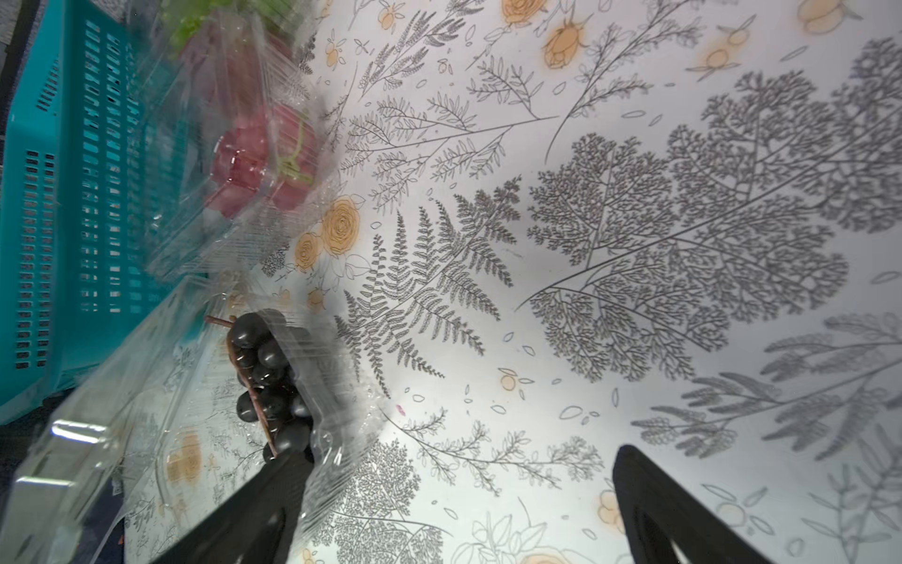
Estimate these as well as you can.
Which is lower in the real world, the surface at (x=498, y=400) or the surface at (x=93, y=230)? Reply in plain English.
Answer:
The one that's lower is the surface at (x=498, y=400).
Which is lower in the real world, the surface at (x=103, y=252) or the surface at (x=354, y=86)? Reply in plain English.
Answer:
Of the surface at (x=103, y=252) and the surface at (x=354, y=86), the surface at (x=354, y=86) is lower.
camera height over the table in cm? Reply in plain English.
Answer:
The camera is 16 cm above the table.
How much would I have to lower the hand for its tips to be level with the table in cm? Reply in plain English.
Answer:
To bring its tips level with the table, the hand must descend 7 cm.
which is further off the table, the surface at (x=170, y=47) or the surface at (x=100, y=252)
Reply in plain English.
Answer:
Of the surface at (x=170, y=47) and the surface at (x=100, y=252), the surface at (x=100, y=252) is higher.
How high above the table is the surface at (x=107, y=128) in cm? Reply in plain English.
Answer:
Relative to the table, the height of the surface at (x=107, y=128) is 8 cm.
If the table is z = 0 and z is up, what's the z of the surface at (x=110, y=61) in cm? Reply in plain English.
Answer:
Measured up from the table, the surface at (x=110, y=61) is at 8 cm.
